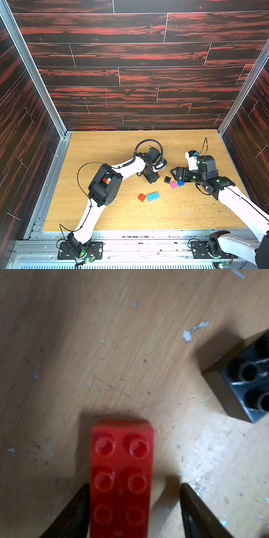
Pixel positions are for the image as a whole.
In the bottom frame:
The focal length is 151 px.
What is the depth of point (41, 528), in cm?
9.7
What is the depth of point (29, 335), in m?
0.085
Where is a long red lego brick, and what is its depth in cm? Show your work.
Pixel: (120, 474)
Edges: (90, 478), (151, 479)
Apparent size = √((151 − 90)² + (479 − 478)²) = 61 px
True size ≈ 3.0 cm
Depth = focal length × true size / apparent size = 151 × 3.0 / 61 = 7.4 cm
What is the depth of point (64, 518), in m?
0.066
